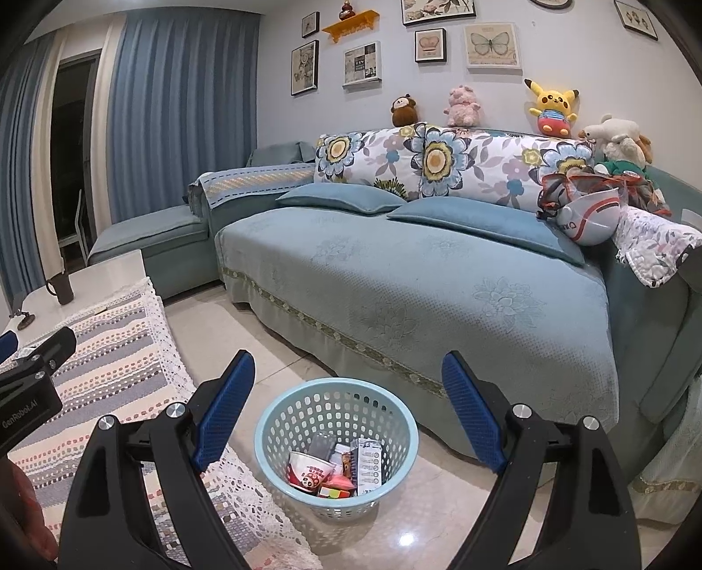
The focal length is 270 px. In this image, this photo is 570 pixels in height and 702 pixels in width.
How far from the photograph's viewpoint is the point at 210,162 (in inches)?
82.22

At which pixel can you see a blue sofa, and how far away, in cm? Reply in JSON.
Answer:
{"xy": [417, 285], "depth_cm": 55.3}

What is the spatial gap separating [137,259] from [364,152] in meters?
1.111

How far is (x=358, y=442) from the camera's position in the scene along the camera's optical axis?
1.587 ft

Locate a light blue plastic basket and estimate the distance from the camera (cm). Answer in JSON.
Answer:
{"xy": [280, 423], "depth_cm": 45.2}

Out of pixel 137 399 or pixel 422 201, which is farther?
pixel 422 201

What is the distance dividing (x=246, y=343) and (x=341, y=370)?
450 millimetres

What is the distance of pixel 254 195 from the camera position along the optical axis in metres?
1.264

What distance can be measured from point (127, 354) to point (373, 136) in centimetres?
129.3

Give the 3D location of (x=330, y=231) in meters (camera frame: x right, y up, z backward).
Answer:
(-0.064, 0.171, -0.856)

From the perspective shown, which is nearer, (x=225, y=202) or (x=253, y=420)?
(x=253, y=420)

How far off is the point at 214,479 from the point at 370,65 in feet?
6.261

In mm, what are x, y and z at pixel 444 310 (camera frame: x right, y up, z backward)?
(179, -49, -498)

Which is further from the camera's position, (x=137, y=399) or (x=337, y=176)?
(x=337, y=176)

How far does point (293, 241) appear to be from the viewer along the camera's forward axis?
33.08 inches

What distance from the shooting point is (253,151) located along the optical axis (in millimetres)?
2257

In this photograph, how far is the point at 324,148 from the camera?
1.388 meters

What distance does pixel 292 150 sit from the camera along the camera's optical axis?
6.019ft

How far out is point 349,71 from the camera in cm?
138.6
